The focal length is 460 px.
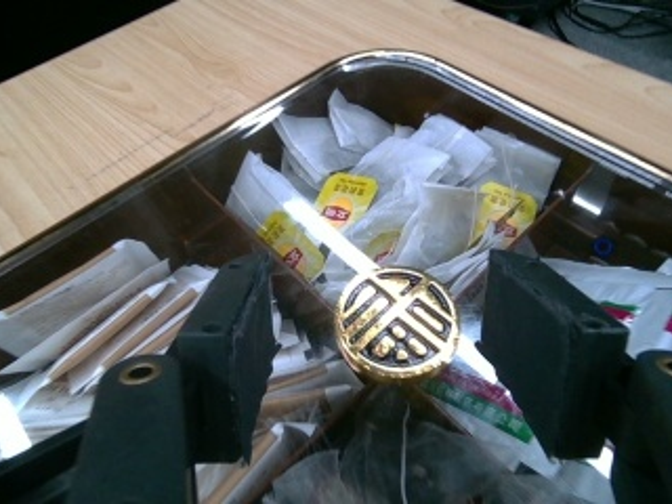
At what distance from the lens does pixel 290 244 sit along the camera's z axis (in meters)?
0.190

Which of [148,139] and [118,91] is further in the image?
[118,91]

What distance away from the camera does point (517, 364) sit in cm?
8.7

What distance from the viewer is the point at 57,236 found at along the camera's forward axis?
17.3cm

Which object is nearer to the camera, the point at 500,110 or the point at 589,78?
the point at 500,110

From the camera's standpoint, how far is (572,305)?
3.04 inches

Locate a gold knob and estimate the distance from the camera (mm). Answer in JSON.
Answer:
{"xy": [397, 324], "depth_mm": 133}

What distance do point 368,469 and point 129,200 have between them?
13.8cm

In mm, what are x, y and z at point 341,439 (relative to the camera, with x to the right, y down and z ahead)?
(2, 55, 133)

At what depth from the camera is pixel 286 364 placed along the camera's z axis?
0.493ft

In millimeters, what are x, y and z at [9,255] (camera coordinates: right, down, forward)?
(-120, 1, 168)

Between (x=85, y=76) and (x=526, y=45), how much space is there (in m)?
0.334

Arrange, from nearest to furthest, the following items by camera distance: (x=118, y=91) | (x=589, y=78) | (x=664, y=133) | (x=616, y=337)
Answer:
1. (x=616, y=337)
2. (x=664, y=133)
3. (x=589, y=78)
4. (x=118, y=91)

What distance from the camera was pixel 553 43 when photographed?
332 millimetres

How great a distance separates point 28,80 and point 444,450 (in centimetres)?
39.8

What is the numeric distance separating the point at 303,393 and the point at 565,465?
0.078 metres

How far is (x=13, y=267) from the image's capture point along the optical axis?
168 mm

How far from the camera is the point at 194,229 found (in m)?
0.215
